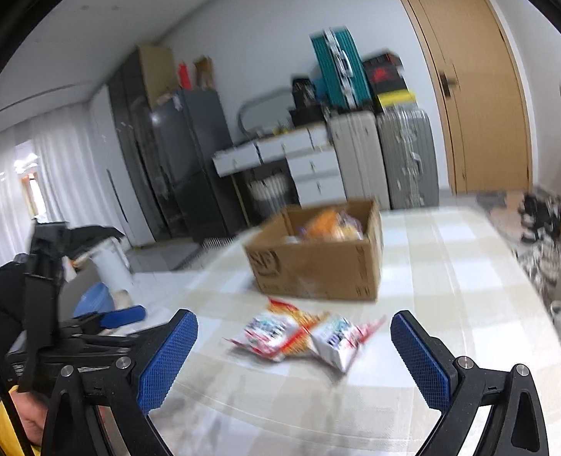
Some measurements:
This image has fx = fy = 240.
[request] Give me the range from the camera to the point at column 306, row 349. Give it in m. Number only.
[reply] 0.258
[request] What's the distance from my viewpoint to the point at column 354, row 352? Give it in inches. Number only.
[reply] 9.2
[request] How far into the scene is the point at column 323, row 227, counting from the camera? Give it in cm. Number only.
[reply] 39.0
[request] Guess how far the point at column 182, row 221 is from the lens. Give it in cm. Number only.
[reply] 286.8
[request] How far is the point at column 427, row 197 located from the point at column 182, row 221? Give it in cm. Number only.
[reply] 272.7
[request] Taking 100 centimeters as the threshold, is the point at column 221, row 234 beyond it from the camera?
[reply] yes
